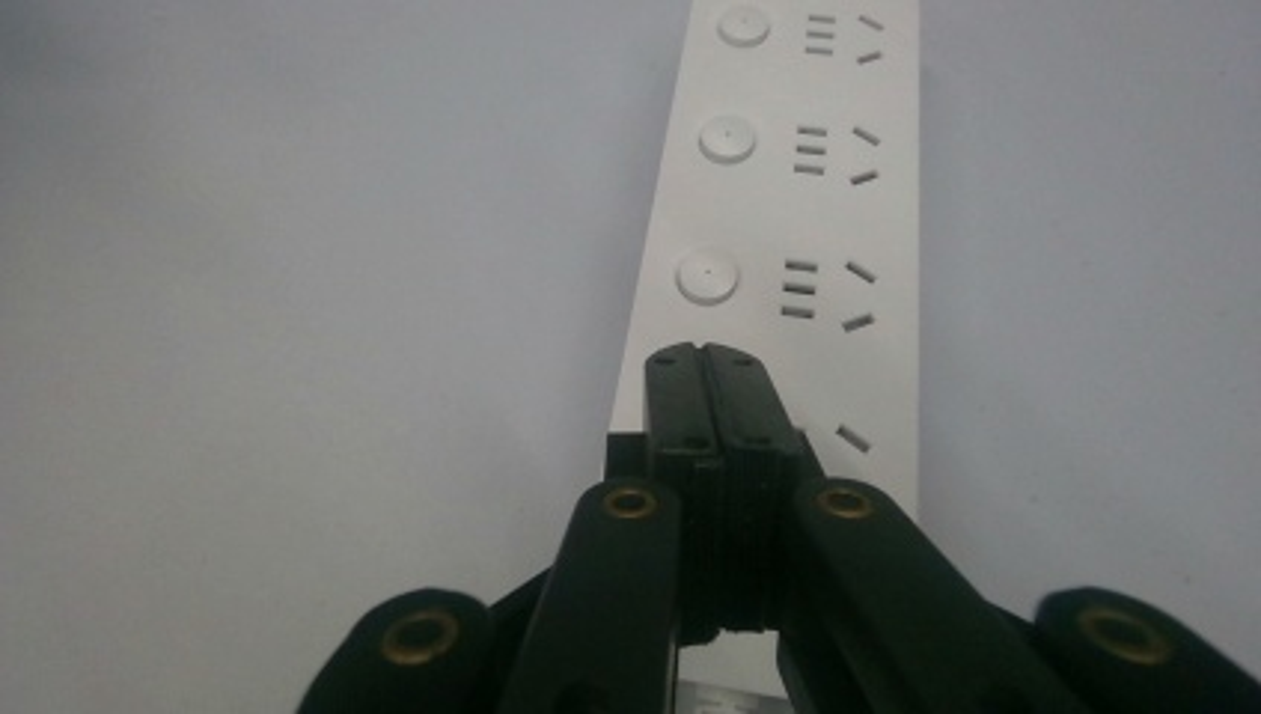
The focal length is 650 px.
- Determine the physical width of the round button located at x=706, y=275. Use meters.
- Around 0.015 meters.
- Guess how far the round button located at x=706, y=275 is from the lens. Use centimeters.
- Around 15.6 centimeters.
